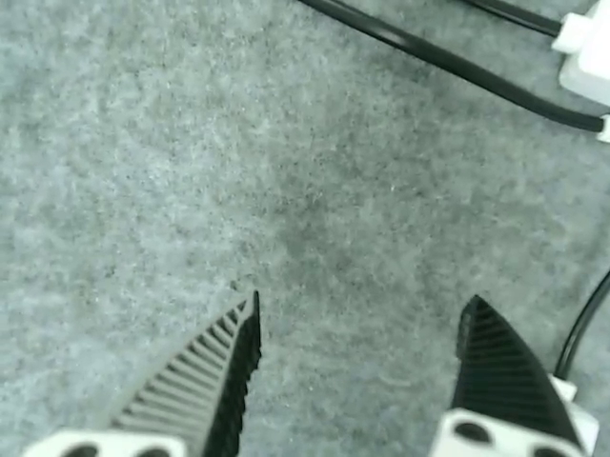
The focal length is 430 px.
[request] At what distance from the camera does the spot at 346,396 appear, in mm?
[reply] 163 mm
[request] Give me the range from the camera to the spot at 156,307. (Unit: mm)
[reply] 152 mm
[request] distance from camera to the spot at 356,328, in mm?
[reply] 160 mm
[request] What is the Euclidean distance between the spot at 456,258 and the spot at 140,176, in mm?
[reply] 117 mm
